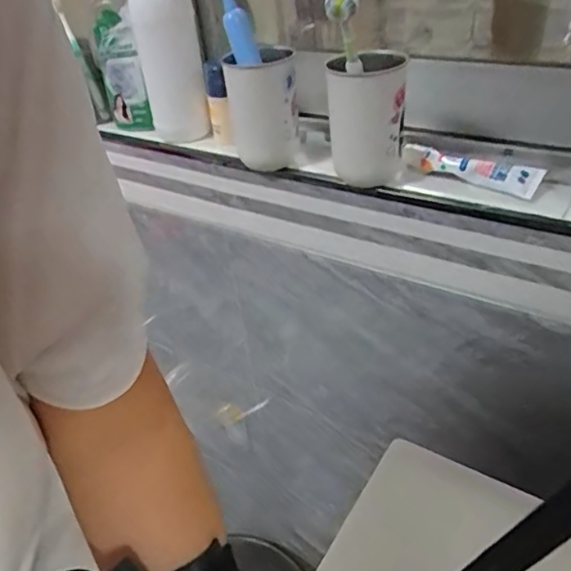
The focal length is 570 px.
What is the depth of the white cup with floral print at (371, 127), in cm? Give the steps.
Opposite edges: (366, 51), (366, 188)
Physical size ≈ 13.8 cm
Apparent size = 188 − 51 = 137 px
Depth = focal length × physical size / apparent size = 570 × 13.8 / 137 = 57.4 cm
